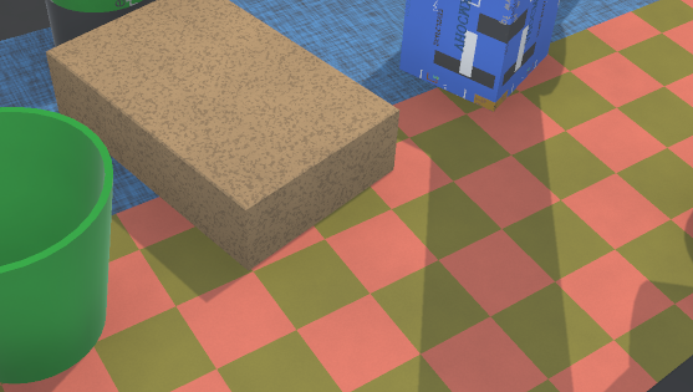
Between point (228, 197) and point (386, 168), what's closest to the camera?
point (228, 197)
Between point (70, 212) and point (506, 14), what's closest to the camera?
point (70, 212)
Find out if point (465, 202) is farther than 700 millimetres from the camera
Reply YES or NO.
NO
Give the depth of point (306, 67) relative to the camera. No need to be exact.
460 millimetres
How long would a straight line from point (386, 168) to point (299, 174) be? No need to be exact.
67 millimetres
